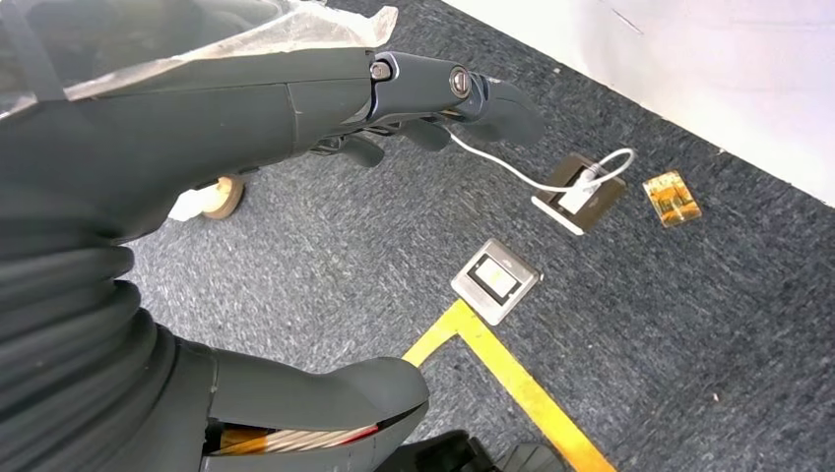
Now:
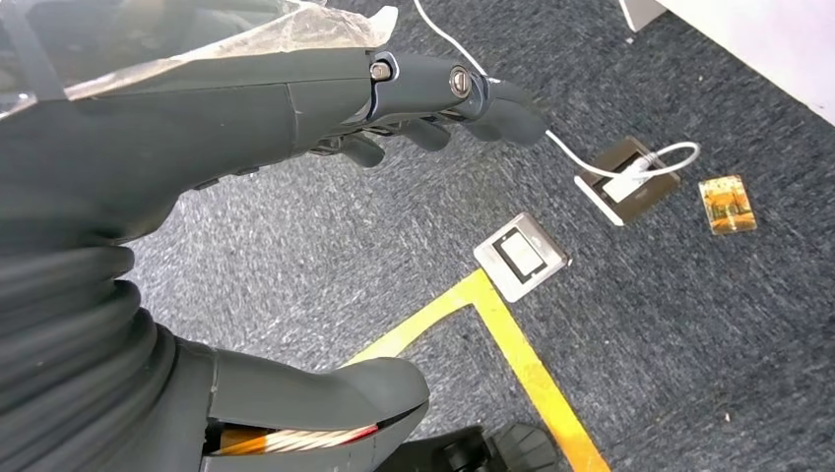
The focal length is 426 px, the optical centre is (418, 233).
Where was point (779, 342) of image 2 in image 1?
[745, 316]
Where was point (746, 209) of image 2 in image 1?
[689, 200]
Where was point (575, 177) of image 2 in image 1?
[532, 198]
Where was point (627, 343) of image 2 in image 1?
[609, 344]
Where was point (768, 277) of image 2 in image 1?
[722, 257]
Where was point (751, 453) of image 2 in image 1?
[745, 428]
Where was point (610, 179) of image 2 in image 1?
[563, 194]
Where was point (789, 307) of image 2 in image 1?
[746, 281]
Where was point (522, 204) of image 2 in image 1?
[488, 230]
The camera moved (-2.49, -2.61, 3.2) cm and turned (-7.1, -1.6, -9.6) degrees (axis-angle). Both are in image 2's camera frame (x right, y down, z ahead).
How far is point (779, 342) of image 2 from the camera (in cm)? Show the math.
Match in image 1: (745, 316)
Lens distortion: small
With the camera's turn undone = (745, 316) rotated by (7.1, 1.6, 9.6) degrees = (742, 317)
Disparity in x = 742 − 779 = -37 px
Pixels from centre = 742 − 418 = 324 px
Depth = (focal length × move right − pixels from centre × move ahead) / disparity = (426 × (-2.49) − 324 × 3.2) / (-37) = (-1060.74 − 1036.8) / (-37) = -2097.54 / (-37) = 56.7 cm
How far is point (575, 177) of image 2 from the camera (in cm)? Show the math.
Match in image 1: (532, 198)
Lens distortion: small
With the camera's turn undone = (532, 198) rotated by (7.1, 1.6, 9.6) degrees = (555, 165)
Disparity in x = 555 − 575 = -20 px
Pixels from centre = 555 − 418 = 137 px
Depth = (focal length × move right − pixels from centre × move ahead) / disparity = (426 × (-2.49) − 137 × 3.2) / (-20) = (-1060.74 − 438.4) / (-20) = -1499.14 / (-20) = 75.0 cm
